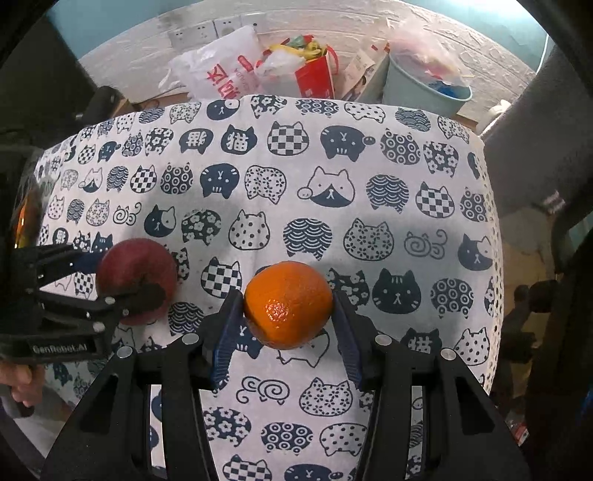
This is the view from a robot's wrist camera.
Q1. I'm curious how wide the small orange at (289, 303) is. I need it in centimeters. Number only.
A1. 4.3

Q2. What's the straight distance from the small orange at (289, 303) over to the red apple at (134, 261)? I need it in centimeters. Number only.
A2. 11.5

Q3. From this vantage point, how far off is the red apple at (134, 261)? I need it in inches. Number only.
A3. 5.3

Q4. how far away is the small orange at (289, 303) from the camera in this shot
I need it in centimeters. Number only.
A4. 9.8

